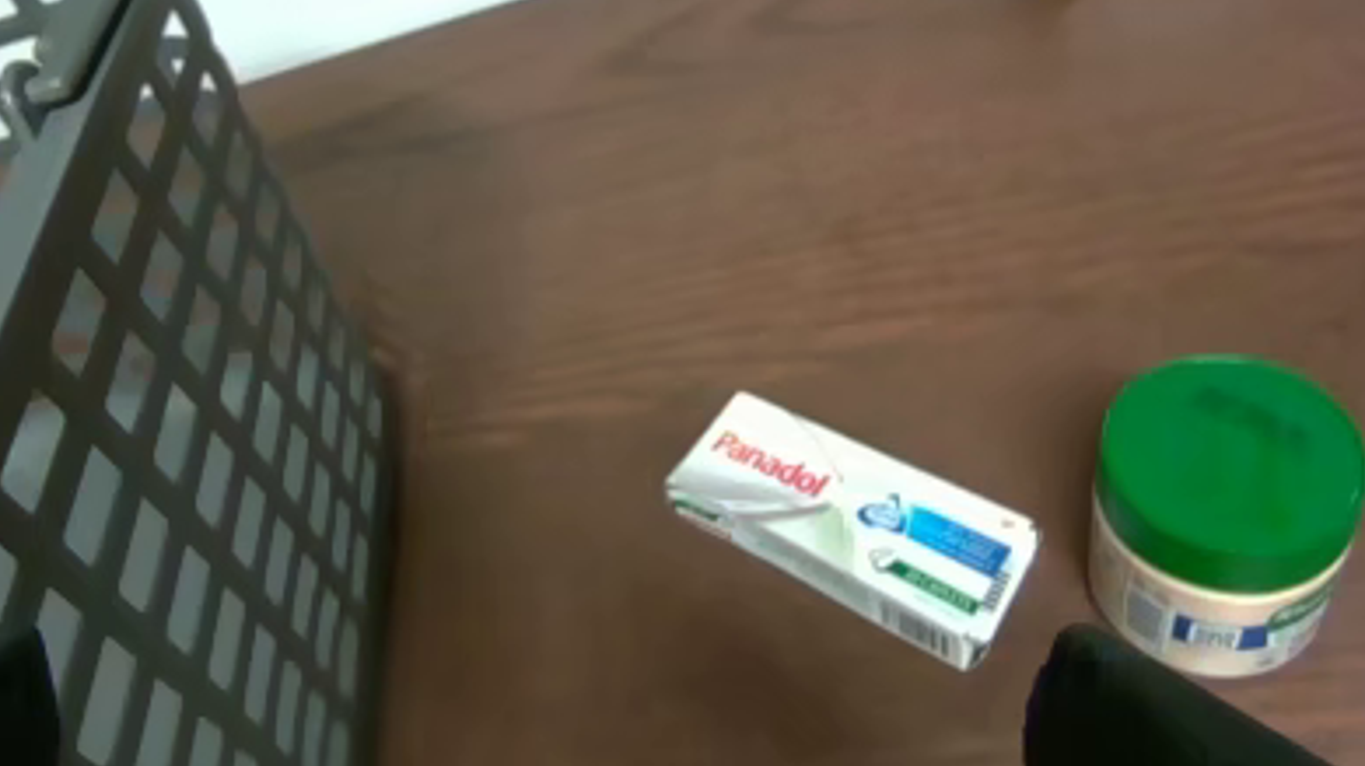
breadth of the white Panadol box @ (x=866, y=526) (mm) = 52
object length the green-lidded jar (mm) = 94
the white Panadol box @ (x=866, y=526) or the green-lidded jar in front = green-lidded jar
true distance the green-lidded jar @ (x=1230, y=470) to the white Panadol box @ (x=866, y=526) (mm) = 116
